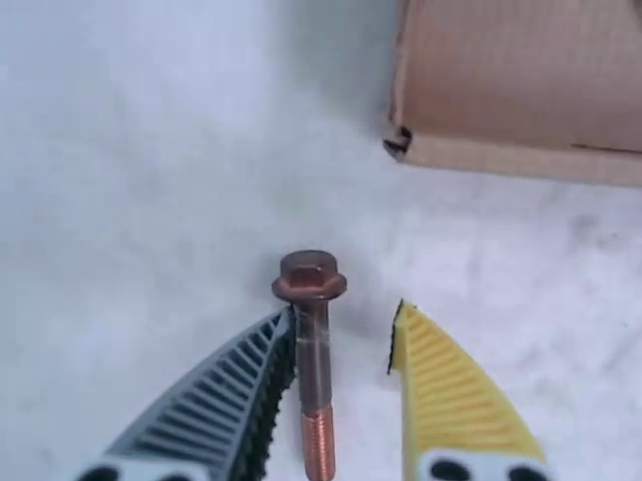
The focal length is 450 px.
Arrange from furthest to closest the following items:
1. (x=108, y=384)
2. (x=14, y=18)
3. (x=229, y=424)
(x=108, y=384) → (x=14, y=18) → (x=229, y=424)

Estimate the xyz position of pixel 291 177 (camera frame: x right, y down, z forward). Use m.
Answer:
(-0.009, -0.019, 0.133)

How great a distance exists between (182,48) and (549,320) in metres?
0.14

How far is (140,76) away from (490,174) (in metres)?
0.10

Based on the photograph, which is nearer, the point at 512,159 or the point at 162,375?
the point at 512,159

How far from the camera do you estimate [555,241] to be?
14.1cm

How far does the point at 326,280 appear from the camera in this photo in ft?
0.37

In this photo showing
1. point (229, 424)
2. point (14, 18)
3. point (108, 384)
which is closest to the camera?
point (229, 424)

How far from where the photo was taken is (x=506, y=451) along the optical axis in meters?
0.08

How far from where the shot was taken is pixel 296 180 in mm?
133

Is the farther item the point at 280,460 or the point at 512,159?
the point at 280,460

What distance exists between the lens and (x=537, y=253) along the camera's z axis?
141mm

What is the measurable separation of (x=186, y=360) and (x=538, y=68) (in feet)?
0.45

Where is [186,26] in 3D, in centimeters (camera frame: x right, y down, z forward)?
(-3.7, -5.8, 12.2)

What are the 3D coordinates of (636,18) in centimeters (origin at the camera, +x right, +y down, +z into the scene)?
(8.8, -6.3, 12.6)

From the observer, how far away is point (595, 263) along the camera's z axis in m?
0.14

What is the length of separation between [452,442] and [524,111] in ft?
0.30

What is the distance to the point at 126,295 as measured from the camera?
0.14 metres

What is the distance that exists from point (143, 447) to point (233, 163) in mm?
78

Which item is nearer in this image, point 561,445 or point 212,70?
point 212,70

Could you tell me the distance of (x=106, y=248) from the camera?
0.441 ft

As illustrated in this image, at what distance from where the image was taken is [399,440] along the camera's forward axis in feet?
0.50

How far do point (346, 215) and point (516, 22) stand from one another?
70 mm
